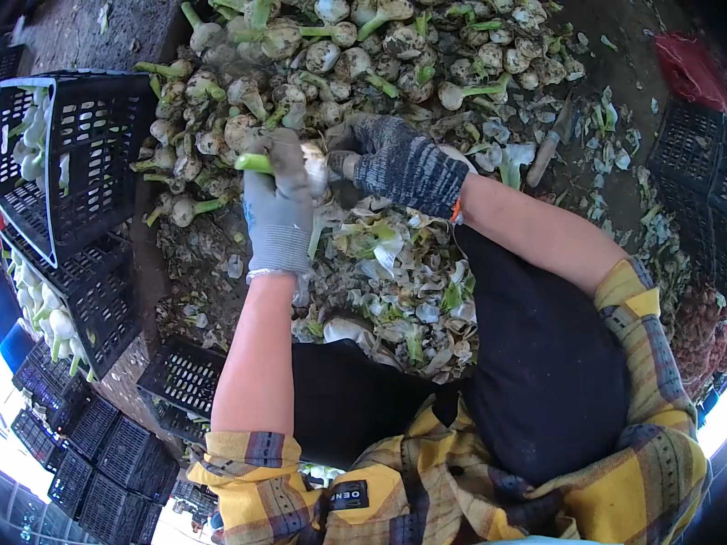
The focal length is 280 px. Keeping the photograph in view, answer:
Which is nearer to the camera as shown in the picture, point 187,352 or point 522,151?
point 522,151

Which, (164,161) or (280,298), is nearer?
(280,298)

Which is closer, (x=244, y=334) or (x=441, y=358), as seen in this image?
(x=244, y=334)

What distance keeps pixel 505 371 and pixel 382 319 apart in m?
0.400

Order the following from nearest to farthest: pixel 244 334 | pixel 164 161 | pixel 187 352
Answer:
pixel 244 334 < pixel 164 161 < pixel 187 352

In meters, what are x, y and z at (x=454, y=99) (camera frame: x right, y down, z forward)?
(0.145, -0.268, 0.359)

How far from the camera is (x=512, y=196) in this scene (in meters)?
0.196

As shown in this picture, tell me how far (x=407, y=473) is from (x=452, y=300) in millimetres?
321

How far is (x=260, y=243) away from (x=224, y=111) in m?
0.294

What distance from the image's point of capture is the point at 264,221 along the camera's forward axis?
219 mm

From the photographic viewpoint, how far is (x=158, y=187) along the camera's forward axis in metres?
0.477

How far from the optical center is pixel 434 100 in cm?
39.5

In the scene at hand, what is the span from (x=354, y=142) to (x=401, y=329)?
1.357 feet

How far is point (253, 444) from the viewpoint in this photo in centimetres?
19.6

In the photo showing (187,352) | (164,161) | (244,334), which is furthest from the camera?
(187,352)

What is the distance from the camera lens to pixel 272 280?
22.3 cm

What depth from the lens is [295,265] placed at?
0.227 metres

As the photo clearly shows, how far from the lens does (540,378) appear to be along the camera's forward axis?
140 millimetres

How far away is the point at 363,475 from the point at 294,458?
69 millimetres

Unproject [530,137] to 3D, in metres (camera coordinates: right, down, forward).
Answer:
(0.325, -0.257, 0.422)

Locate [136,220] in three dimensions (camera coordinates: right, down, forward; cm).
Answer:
(-49.7, -11.4, 45.9)

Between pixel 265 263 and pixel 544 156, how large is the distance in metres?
0.512

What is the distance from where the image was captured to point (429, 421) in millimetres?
327
